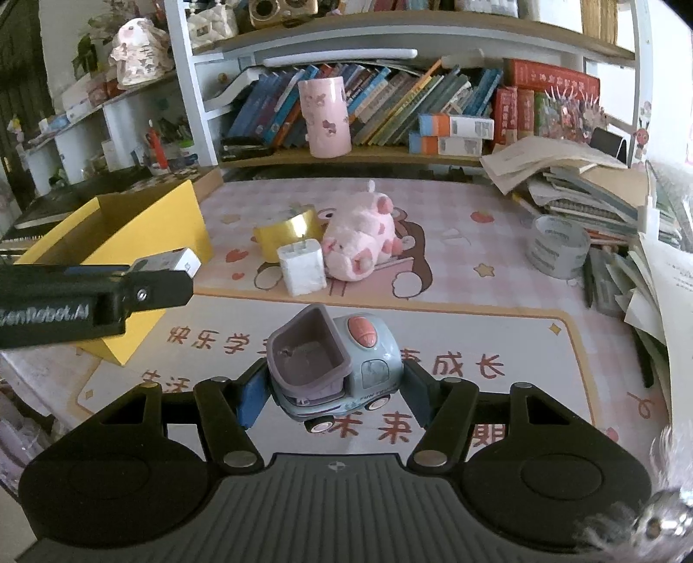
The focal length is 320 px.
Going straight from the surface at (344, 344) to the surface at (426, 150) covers 0.57 meters.
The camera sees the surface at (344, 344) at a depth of 0.11 meters.
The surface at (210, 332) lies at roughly 0.32 meters from the camera.
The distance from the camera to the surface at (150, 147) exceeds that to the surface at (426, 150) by 0.28 meters.
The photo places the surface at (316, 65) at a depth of 0.57 meters.
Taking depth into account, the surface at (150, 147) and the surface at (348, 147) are 0.69 meters apart.
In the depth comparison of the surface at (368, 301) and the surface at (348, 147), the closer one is the surface at (368, 301).
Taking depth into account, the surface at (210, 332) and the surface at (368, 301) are 0.17 meters apart.
